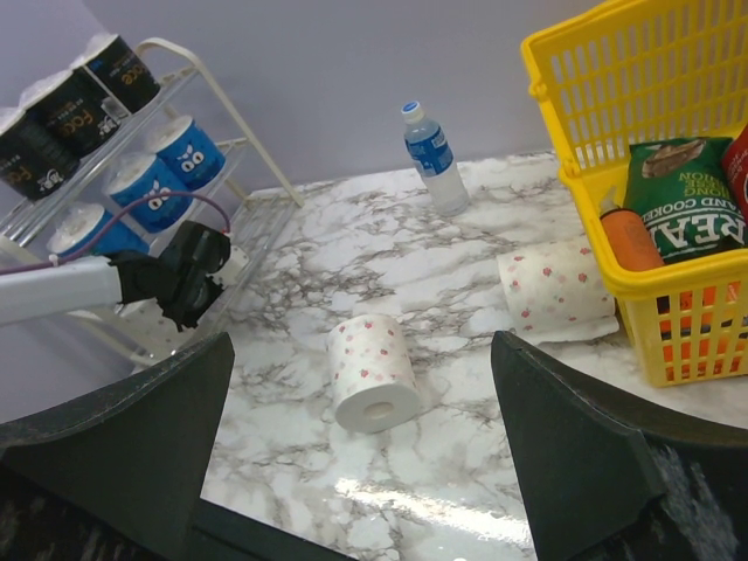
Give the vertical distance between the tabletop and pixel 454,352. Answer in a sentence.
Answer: It's 0.0 inches up.
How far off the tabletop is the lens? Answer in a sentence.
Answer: The camera is at 21.0 inches.
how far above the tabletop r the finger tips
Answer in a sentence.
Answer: The tips are 16.7 inches up.
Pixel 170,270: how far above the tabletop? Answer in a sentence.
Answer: It's 9.6 inches up.
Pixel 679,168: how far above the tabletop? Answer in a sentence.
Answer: Its height is 3.2 inches.
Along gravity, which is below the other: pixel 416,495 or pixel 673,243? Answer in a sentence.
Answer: Pixel 416,495 is lower.
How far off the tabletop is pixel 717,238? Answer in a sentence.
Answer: Its height is 2.9 inches.
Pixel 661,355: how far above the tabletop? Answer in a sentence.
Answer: Its height is 3.7 inches.
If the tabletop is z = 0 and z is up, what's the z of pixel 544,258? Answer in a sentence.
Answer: It's 4.2 inches up.
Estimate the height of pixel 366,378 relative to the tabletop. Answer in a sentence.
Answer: It's 4.0 inches up.
